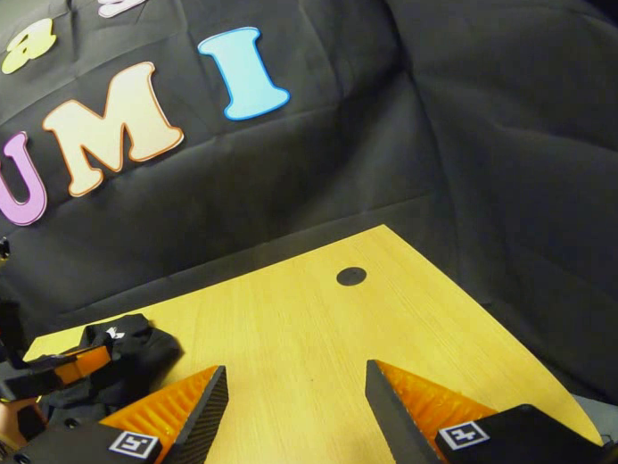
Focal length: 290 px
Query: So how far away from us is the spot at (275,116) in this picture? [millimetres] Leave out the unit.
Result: 691
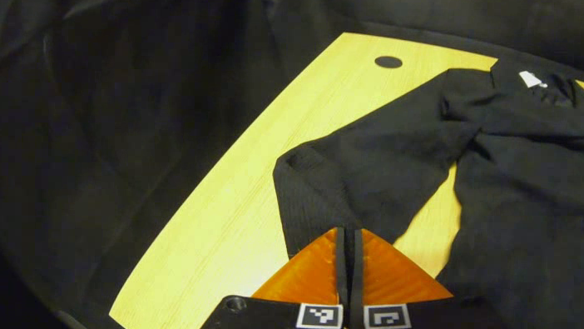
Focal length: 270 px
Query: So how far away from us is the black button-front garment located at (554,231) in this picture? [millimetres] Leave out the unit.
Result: 149
